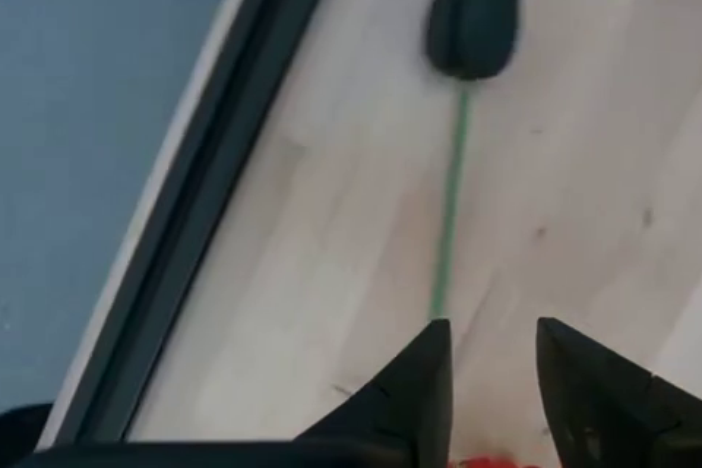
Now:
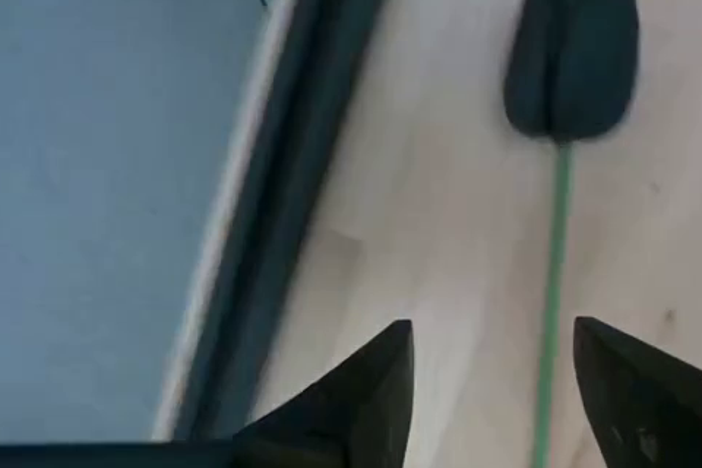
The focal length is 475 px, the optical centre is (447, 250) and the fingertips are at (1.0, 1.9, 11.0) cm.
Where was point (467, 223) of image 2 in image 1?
[387, 143]
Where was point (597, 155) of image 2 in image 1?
[492, 97]
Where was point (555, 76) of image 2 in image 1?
[459, 20]
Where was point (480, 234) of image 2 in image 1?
[397, 154]
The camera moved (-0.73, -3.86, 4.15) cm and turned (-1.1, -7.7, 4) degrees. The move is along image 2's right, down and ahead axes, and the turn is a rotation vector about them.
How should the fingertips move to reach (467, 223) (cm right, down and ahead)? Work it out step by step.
Same point in image 1: (387, 143)
Lens distortion: small
With the camera's turn undone = (387, 143) rotated by (1.1, 7.7, -4) degrees = (443, 137)
Parallax in y = 137 - 223 = -86 px
Pixels from centre = 137 - 250 = -113 px
Depth = (focal length * move down - pixels from centre * move ahead) / parallax = (475 * (-3.86) - (-113) * 4.15) / (-86) = (-1833.5 - (-468.95)) / (-86) = -1364.55 / (-86) = 15.9 cm
Right of the camera = (x - centre x) * depth / focal length = (467 - 447) * 15.9 / 475 = 0.7 cm
Down from the camera = (y - centre y) * depth / focal length = (223 - 250) * 15.9 / 475 = -0.9 cm
From the fingertips = (right, down, depth) - fingertips = (0.7, -0.9, 15.9) - (1.0, 1.9, 11.0) = (-0.3, -2.8, 4.9) cm
If I closed now, would that point be between the fingertips? no
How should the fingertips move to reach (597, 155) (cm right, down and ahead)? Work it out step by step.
Same point in image 1: (492, 97)
Lens distortion: small
With the camera's turn undone = (492, 97) rotated by (1.1, 7.7, -4) degrees = (547, 78)
Parallax in y = 78 - 155 = -77 px
Pixels from centre = 78 - 250 = -172 px
Depth = (focal length * move down - pixels from centre * move ahead) / parallax = (475 * (-3.86) - (-172) * 4.15) / (-77) = (-1833.5 - (-713.8)) / (-77) = -1119.7 / (-77) = 14.5 cm
Right of the camera = (x - centre x) * depth / focal length = (597 - 447) * 14.5 / 475 = 4.6 cm
Down from the camera = (y - centre y) * depth / focal length = (155 - 250) * 14.5 / 475 = -2.9 cm
From the fingertips = (right, down, depth) - fingertips = (4.6, -2.9, 14.5) - (1.0, 1.9, 11.0) = (3.6, -4.8, 3.5) cm
If I closed now, would that point be between the fingertips? no
